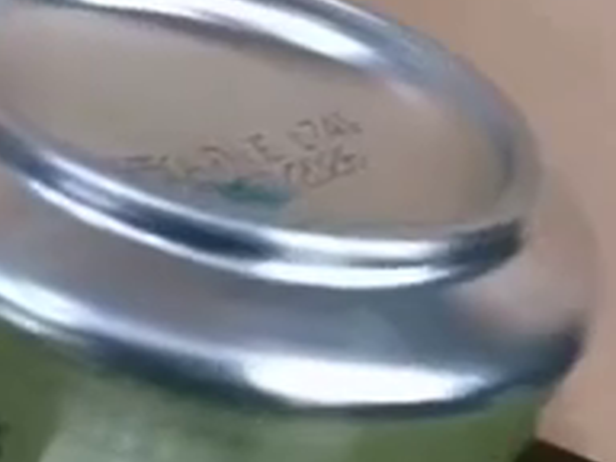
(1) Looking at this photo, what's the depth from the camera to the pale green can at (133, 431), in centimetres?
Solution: Approximately 7.8 centimetres.
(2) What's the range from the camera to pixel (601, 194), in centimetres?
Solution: Approximately 13.3 centimetres.
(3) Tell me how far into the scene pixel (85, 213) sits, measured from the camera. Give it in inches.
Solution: Approximately 3.4 inches.
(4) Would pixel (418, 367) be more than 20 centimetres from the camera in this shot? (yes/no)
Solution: No.
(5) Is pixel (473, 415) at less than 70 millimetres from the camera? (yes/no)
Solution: No.
